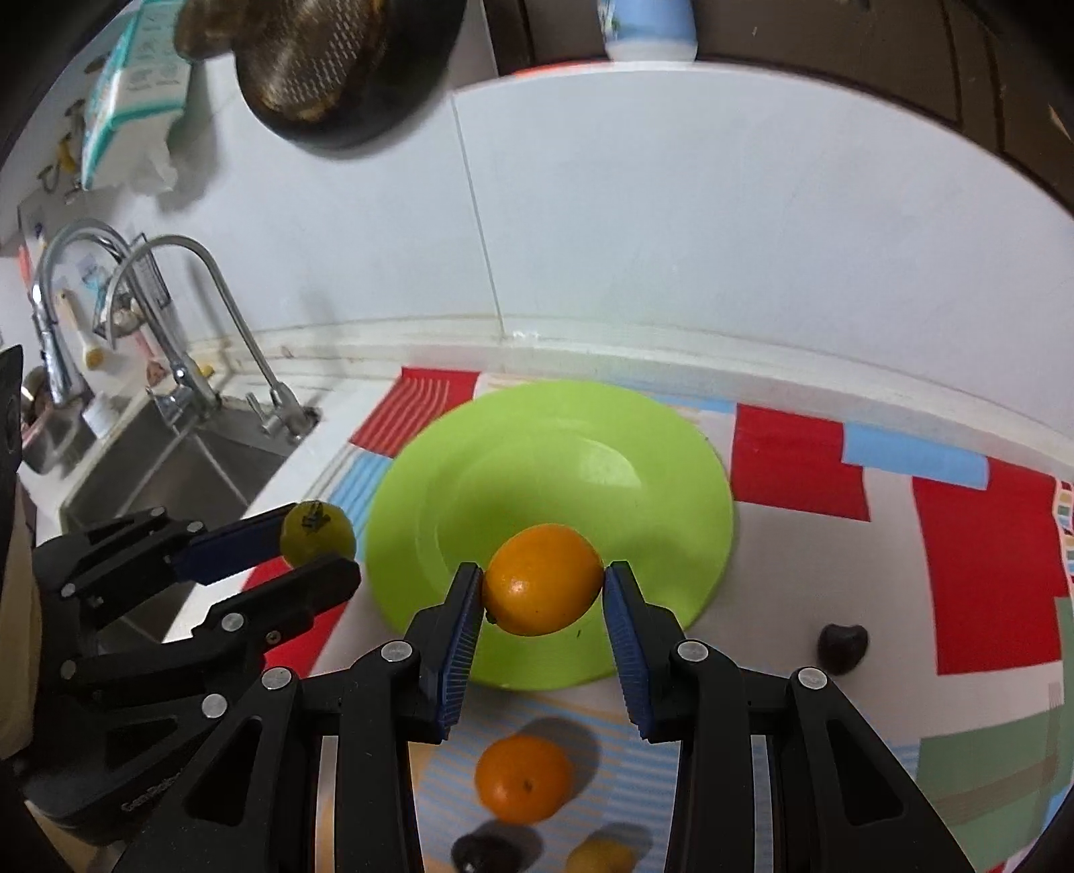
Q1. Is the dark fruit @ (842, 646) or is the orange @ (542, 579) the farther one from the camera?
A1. The dark fruit

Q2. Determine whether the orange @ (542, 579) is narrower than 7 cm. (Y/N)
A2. Y

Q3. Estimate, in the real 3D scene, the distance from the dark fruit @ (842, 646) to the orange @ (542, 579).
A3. Approximately 16.1 cm

